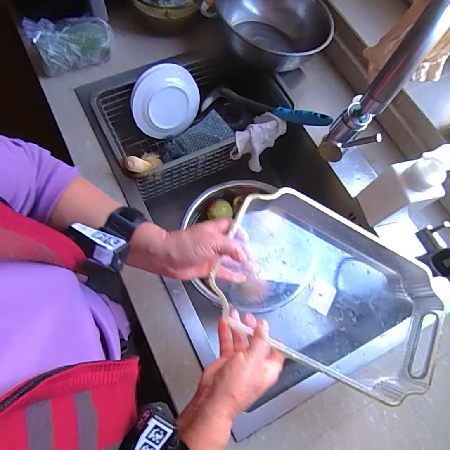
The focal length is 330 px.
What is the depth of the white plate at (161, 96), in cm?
69.8
